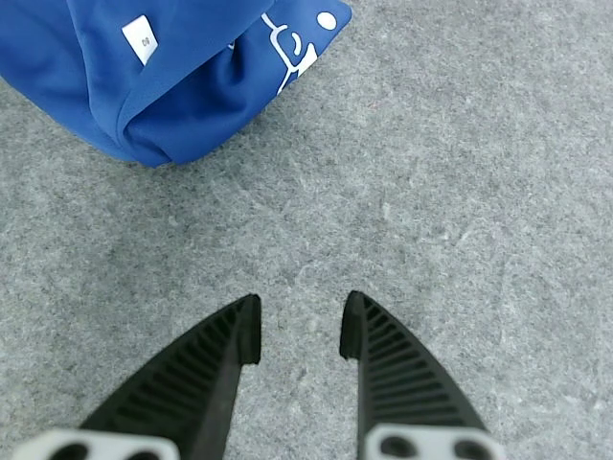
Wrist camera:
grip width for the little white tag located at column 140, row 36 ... 11 mm
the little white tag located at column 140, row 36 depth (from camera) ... 194 mm
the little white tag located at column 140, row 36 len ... 16 mm
